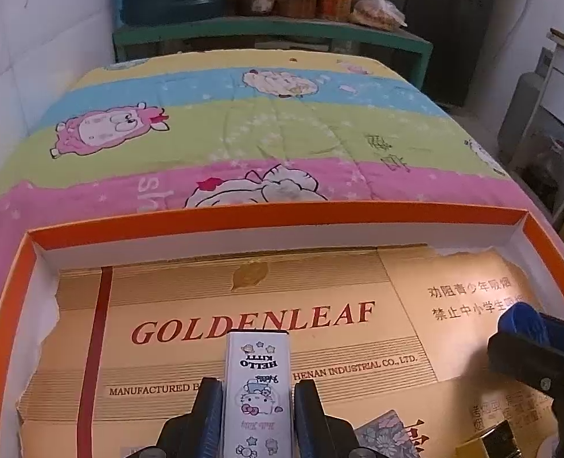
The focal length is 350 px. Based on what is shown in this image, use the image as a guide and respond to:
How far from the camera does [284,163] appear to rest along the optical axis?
0.257m

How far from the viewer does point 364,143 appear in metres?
0.301

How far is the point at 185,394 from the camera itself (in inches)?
4.77

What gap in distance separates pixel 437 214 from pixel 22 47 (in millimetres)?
448

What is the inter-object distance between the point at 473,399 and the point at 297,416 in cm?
8.9

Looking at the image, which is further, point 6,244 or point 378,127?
point 378,127

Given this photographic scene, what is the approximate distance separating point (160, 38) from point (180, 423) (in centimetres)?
85.2

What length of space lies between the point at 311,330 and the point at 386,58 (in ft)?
6.505

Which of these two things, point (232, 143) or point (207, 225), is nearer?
point (207, 225)

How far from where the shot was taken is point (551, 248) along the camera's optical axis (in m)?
0.178

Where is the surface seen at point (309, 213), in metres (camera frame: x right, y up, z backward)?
(0.013, 0.008, -0.174)

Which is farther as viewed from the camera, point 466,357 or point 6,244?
point 6,244

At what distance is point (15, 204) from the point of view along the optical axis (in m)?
0.206

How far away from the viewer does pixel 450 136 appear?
0.353m

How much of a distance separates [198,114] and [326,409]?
0.924 feet

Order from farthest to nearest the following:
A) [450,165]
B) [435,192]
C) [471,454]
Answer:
[450,165], [435,192], [471,454]

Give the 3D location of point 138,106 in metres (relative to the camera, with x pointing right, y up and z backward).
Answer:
(-0.145, 0.134, -0.336)

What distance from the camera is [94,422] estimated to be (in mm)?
105

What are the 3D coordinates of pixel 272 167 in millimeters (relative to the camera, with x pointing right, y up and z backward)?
(-6, 44, -251)

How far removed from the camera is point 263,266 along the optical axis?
0.177 m

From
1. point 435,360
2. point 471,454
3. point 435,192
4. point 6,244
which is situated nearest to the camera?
point 471,454

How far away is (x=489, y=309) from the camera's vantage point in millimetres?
171

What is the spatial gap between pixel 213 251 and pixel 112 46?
2.492 ft
